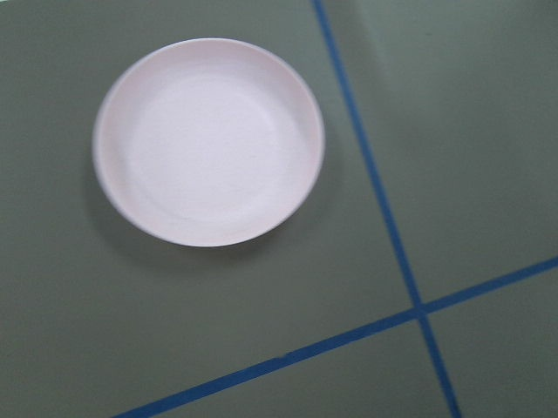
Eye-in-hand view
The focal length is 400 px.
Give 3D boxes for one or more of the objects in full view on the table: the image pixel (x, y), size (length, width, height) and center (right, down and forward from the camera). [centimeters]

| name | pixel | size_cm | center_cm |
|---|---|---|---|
| light pink plate | [204, 142] | [19.6, 19.2, 2.3] | [-6.0, -6.3, 37.1] |

